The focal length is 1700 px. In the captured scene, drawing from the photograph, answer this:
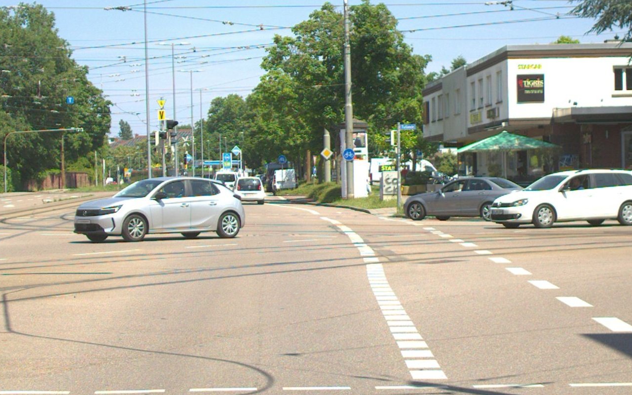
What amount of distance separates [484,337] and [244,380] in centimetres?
356

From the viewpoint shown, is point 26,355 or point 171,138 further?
point 171,138

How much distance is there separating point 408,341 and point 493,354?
1.25 metres

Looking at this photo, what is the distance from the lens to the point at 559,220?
4316cm

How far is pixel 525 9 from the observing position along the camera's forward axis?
4021cm

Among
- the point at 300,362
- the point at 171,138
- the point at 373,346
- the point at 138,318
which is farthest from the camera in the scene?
the point at 171,138

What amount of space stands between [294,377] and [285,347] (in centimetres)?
211

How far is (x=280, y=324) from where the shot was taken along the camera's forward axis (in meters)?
17.0

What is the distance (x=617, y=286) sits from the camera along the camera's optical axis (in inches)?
858

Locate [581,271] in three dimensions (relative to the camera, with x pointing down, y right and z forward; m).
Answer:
(1.07, 3.91, 25.05)

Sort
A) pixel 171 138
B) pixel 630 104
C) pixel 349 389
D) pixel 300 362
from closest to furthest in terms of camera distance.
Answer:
pixel 349 389 → pixel 300 362 → pixel 171 138 → pixel 630 104

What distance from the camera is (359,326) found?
1671cm

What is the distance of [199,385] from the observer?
477 inches

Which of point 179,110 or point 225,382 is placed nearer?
point 225,382

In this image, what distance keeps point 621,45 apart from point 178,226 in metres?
43.2

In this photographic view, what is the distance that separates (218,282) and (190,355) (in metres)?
9.20

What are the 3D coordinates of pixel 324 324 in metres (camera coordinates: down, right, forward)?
(1.26, 0.08, 16.90)

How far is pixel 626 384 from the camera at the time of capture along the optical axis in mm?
12079

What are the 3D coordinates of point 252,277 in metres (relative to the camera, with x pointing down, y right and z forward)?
(1.15, -0.92, 24.45)

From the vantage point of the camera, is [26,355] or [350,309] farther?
[350,309]

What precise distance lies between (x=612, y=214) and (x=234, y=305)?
25.8 m

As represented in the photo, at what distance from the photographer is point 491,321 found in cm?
1709

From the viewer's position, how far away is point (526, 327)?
1645cm
